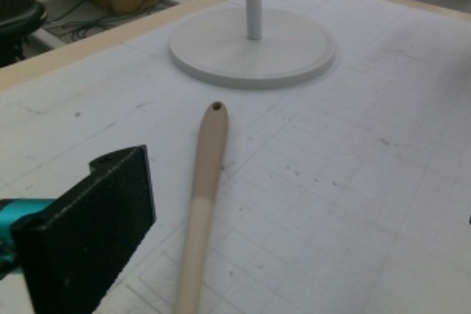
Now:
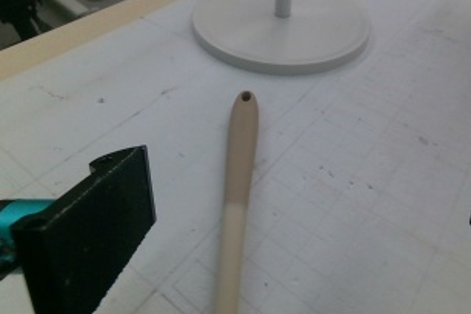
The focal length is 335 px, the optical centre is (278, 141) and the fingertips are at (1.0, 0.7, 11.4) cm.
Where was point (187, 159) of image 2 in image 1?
[158, 163]
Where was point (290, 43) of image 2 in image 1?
[260, 61]
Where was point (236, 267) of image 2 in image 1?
[201, 255]
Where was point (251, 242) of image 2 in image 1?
[218, 235]
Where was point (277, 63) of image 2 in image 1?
[248, 78]
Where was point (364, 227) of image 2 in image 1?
[327, 218]
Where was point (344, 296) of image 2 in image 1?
[307, 281]
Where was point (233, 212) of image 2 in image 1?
[199, 205]
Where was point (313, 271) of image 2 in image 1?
[277, 259]
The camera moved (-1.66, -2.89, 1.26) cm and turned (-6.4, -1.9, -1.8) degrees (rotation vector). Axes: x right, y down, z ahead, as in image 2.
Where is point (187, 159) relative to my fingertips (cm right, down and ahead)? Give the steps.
Same point in image 1: (158, 163)
Lens distortion: small
Without the rotation = (158, 163) rotated by (6.4, 1.9, 1.8) degrees = (170, 122)
Disparity in y = 122 - 159 = -37 px
Pixels from centre = 122 - 141 = -19 px
Depth = (focal length * move down - pixels from centre * move ahead) / disparity = (335 * (-2.89) - (-19) * 1.26) / (-37) = (-968.15 - (-23.94)) / (-37) = -944.21 / (-37) = 25.5 cm
Right of the camera = (x - centre x) * depth / focal length = (187 - 278) * 25.5 / 335 = -6.9 cm
Down from the camera = (y - centre y) * depth / focal length = (159 - 141) * 25.5 / 335 = 1.4 cm
From the fingertips = (right, down, depth) - fingertips = (-6.9, 1.4, 25.5) - (1.0, 0.7, 11.4) = (-7.9, 0.7, 14.1) cm
Is that point where the fingertips would close? no
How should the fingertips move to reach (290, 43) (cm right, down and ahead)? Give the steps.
Same point in image 1: (260, 61)
Lens distortion: small
Without the rotation = (260, 61) rotated by (6.4, 1.9, 1.8) degrees = (274, 20)
Disparity in y = 20 - 43 = -23 px
Pixels from centre = 20 - 141 = -121 px
Depth = (focal length * move down - pixels from centre * move ahead) / disparity = (335 * (-2.89) - (-121) * 1.26) / (-23) = (-968.15 - (-152.46)) / (-23) = -815.69 / (-23) = 35.5 cm
Right of the camera = (x - centre x) * depth / focal length = (290 - 278) * 35.5 / 335 = 1.3 cm
Down from the camera = (y - centre y) * depth / focal length = (43 - 141) * 35.5 / 335 = -10.4 cm
From the fingertips = (right, down, depth) - fingertips = (1.3, -10.4, 35.5) - (1.0, 0.7, 11.4) = (0.3, -11.1, 24.1) cm
Is that point where the fingertips would close? no
